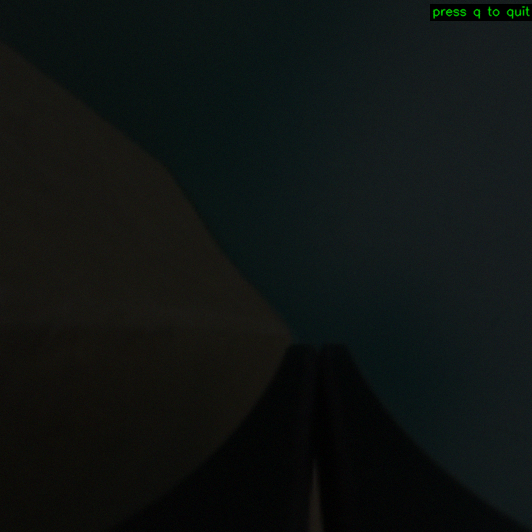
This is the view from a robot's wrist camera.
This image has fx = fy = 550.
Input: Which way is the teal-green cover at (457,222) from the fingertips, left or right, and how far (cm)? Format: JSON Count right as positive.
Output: {"right_cm": 6.2}
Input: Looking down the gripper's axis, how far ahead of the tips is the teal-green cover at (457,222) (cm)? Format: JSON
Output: {"answer_cm": 12.6}
